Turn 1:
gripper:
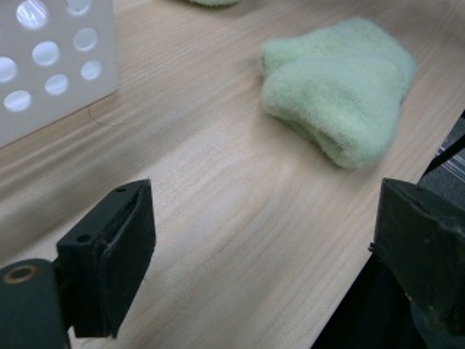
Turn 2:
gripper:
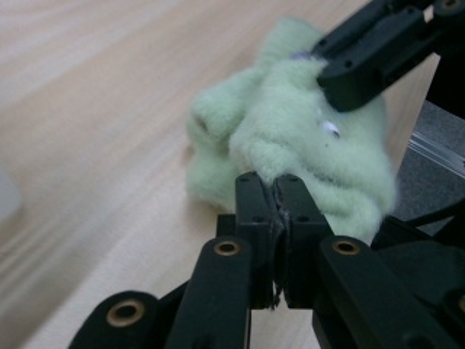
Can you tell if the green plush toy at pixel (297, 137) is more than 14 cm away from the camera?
No
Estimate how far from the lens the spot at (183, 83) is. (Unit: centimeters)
19.3 cm
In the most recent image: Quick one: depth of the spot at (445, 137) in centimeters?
112.7 cm
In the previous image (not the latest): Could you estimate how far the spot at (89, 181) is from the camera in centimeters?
13.1 cm
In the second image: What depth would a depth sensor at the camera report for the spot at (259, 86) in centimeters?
13.6 cm
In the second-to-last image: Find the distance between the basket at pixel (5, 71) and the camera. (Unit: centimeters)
10.5 cm
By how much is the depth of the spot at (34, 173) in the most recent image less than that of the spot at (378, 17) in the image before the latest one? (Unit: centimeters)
10.3 cm
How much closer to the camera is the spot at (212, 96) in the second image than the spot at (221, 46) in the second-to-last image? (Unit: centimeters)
5.4 cm
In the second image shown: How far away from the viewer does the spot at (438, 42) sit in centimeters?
10.9 cm
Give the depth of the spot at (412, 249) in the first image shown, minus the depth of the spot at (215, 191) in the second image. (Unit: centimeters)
-5.1 cm
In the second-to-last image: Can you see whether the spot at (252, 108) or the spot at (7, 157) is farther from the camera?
The spot at (252, 108)
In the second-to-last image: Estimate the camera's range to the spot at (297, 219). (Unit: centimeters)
14.3 cm
